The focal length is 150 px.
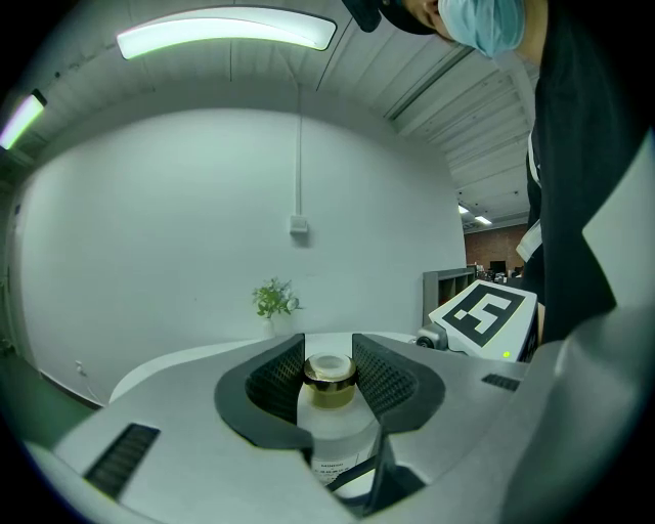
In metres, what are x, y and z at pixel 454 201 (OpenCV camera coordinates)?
(1.666, -0.790, 1.625)

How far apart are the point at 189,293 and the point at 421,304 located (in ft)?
5.324

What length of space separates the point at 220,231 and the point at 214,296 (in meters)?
0.328

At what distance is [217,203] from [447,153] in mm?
2912

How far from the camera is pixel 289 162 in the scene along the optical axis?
0.848 meters

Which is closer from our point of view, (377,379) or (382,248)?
(377,379)

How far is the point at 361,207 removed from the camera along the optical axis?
101.8 cm

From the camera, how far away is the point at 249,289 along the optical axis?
0.730 m

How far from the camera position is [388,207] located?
3.652ft

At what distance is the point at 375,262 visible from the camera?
102.9 cm

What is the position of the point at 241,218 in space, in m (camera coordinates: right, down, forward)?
(-0.456, -0.224, 0.734)

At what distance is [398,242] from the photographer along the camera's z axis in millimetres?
1129

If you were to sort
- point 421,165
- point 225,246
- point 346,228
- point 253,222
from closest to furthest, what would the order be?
point 225,246 → point 253,222 → point 346,228 → point 421,165

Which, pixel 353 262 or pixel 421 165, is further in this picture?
pixel 421 165

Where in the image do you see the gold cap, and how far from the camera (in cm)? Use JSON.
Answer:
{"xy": [331, 369], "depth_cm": 9.4}

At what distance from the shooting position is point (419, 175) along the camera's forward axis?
133.4 centimetres

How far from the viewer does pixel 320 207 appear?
0.905 m

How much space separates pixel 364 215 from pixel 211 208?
0.931m
